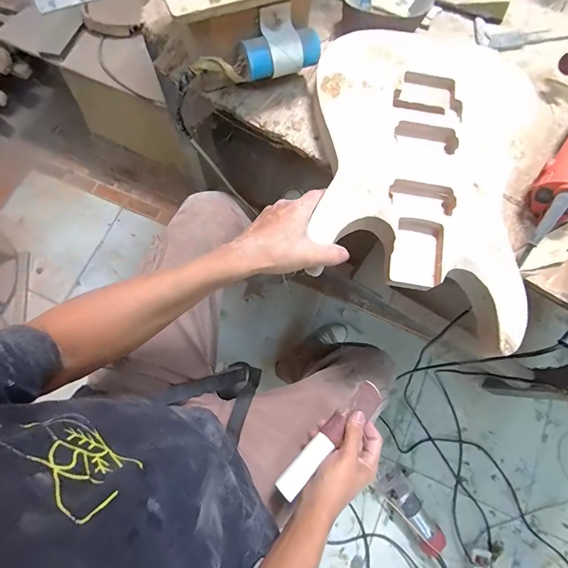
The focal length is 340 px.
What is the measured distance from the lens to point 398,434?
3.461 ft

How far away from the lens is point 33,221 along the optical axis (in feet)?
3.90

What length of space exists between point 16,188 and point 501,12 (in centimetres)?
144.8

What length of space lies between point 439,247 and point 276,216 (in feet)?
0.66

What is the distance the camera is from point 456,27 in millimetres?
548

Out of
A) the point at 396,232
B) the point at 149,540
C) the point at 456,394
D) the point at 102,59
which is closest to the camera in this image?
the point at 149,540

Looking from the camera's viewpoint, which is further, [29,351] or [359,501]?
[359,501]

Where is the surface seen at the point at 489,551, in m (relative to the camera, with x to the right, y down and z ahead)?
(0.570, 0.743, 0.935)

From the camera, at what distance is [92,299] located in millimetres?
349

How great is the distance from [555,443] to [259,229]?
122.4cm

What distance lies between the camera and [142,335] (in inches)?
14.71

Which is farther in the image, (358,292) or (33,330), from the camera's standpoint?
(358,292)

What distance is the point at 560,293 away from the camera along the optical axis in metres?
0.43

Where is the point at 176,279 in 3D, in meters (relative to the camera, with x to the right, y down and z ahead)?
(-0.113, -0.005, 0.355)

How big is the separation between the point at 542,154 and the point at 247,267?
0.47 metres

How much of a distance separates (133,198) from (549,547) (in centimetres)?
170.4

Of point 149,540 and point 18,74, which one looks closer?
point 149,540

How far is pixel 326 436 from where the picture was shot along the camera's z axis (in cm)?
47.3

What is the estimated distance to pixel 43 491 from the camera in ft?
0.65

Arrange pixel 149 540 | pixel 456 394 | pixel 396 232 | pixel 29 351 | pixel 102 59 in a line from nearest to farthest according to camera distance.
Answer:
pixel 149 540 → pixel 29 351 → pixel 396 232 → pixel 102 59 → pixel 456 394

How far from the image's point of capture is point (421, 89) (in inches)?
18.25

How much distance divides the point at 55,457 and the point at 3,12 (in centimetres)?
145.6

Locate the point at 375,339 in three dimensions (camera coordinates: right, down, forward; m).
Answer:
(0.291, 0.177, 1.073)
